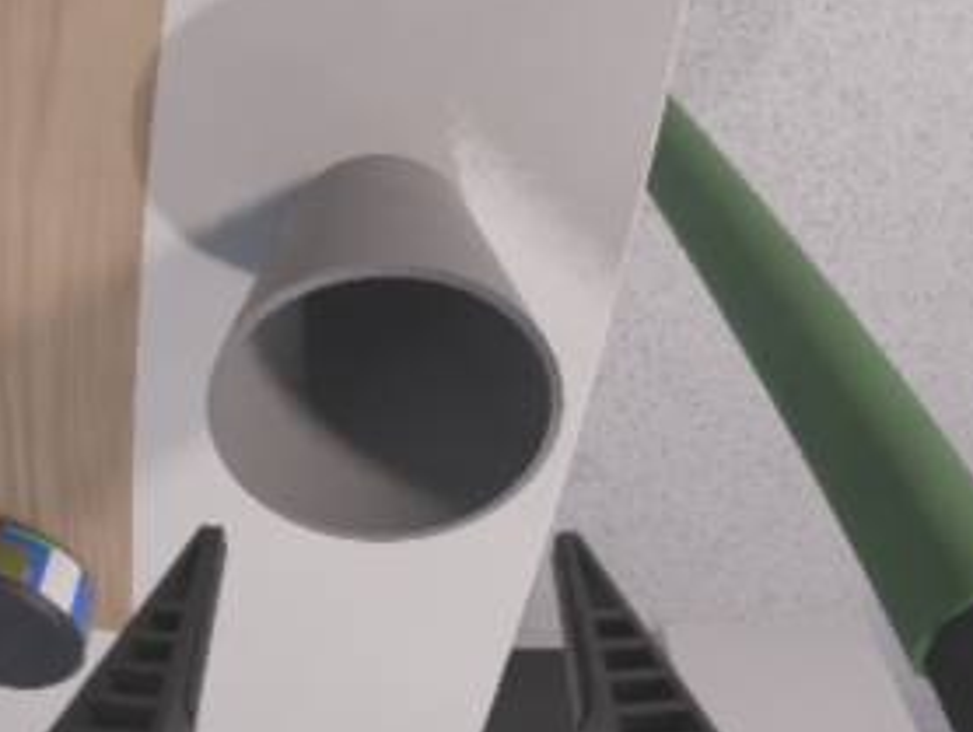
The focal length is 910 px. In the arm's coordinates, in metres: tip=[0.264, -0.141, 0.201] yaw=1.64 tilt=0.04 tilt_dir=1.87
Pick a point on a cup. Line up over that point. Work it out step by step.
Cup: pixel (383, 362)
Where the gripper would land: (378, 228)
Offset right in the image ≈ 0.003 m
Offset up in the image ≈ -0.064 m
Image right, in the arm's axes = (cos(yaw), sin(yaw)) = (cos(1.64), sin(1.64)) = (-0.069, 0.998)
Image up, in the arm's axes = (-sin(yaw), cos(yaw)) = (-0.998, -0.069)
Move = offset right × image right + offset up × image up = 0.003 × (-0.069, 0.998) + (-0.064) × (-0.998, -0.069) = (0.064, 0.007) m
Goal = tip + move = (0.264, -0.141) + (0.064, 0.007) = (0.328, -0.134) m
Distance to move = √(0.064² + 0.007²) = 0.064 m
Lined up before moving (within 0.02 m)? 0.064 ≥ 0.02, so no
